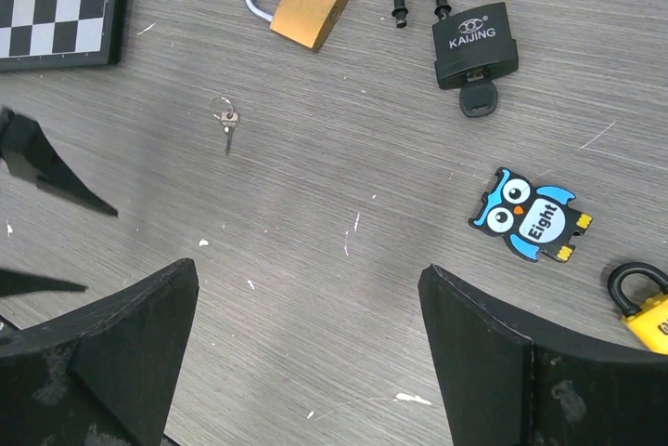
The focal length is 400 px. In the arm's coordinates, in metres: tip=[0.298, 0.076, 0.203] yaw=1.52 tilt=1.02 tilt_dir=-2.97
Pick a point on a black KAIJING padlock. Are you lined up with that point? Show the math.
Black KAIJING padlock: pixel (476, 46)
Where the gripper would land if lowered straight down: (390, 266)
Error right in the image: about 0.070 m
Error up in the image: about 0.158 m
Image right, in the arm's axes = (cos(yaw), sin(yaw)) = (cos(1.52), sin(1.52)) = (0.051, 0.999)
Image up, in the arm's axes = (-sin(yaw), cos(yaw)) = (-0.999, 0.051)
Move = error right * image right + error up * image up = 0.070 * (0.051, 0.999) + 0.158 * (-0.999, 0.051) = (-0.154, 0.078) m
Goal = tip + move = (0.298, 0.076) + (-0.154, 0.078) = (0.144, 0.154) m
Length of the move = sqrt((-0.154)^2 + 0.078^2) = 0.173 m
Lined up (within 0.02 m)? 0.173 >= 0.02, so no
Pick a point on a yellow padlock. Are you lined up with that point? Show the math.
Yellow padlock: pixel (667, 321)
Where the gripper would land if lowered straight down: (390, 266)
Error right in the image: about 0.175 m
Error up in the image: about -0.033 m
Image right, in the arm's axes = (cos(yaw), sin(yaw)) = (cos(1.52), sin(1.52)) = (0.051, 0.999)
Image up, in the arm's axes = (-sin(yaw), cos(yaw)) = (-0.999, 0.051)
Move = error right * image right + error up * image up = 0.175 * (0.051, 0.999) + (-0.033) * (-0.999, 0.051) = (0.042, 0.173) m
Goal = tip + move = (0.298, 0.076) + (0.042, 0.173) = (0.340, 0.249) m
Length of the move = sqrt(0.042^2 + 0.173^2) = 0.178 m
Lined up (within 0.02 m)? 0.178 >= 0.02, so no
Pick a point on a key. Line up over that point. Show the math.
Key: pixel (230, 116)
Where the gripper would land if lowered straight down: (390, 266)
Error right in the image: about -0.150 m
Error up in the image: about 0.143 m
Image right, in the arm's axes = (cos(yaw), sin(yaw)) = (cos(1.52), sin(1.52)) = (0.051, 0.999)
Image up, in the arm's axes = (-sin(yaw), cos(yaw)) = (-0.999, 0.051)
Move = error right * image right + error up * image up = -0.150 * (0.051, 0.999) + 0.143 * (-0.999, 0.051) = (-0.151, -0.143) m
Goal = tip + move = (0.298, 0.076) + (-0.151, -0.143) = (0.147, -0.067) m
Length of the move = sqrt((-0.151)^2 + (-0.143)^2) = 0.208 m
Lined up before the move (within 0.02 m)? 0.208 >= 0.02, so no
